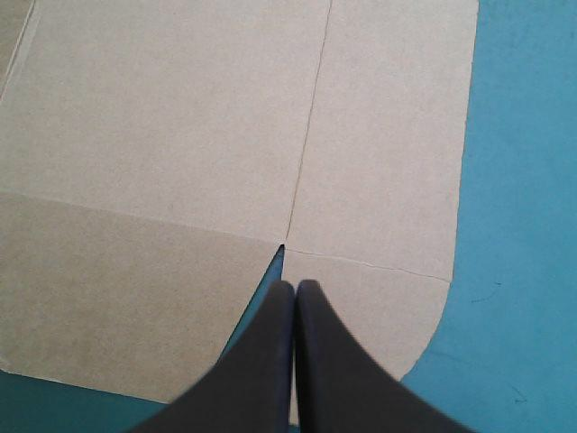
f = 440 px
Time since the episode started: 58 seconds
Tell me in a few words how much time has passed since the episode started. 58 seconds
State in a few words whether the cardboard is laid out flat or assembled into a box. Laid out mostly flat
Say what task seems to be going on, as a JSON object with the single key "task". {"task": "folding a flat piece of cardboard, possibly into a box"}
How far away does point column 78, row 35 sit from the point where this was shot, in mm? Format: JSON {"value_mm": 289}
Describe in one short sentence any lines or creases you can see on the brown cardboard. The cardboard has straight crease lines running along and across it.
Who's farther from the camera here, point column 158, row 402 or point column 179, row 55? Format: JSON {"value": "point column 179, row 55"}
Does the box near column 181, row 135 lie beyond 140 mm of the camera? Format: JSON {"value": true}
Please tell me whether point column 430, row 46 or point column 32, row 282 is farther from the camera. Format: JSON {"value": "point column 430, row 46"}
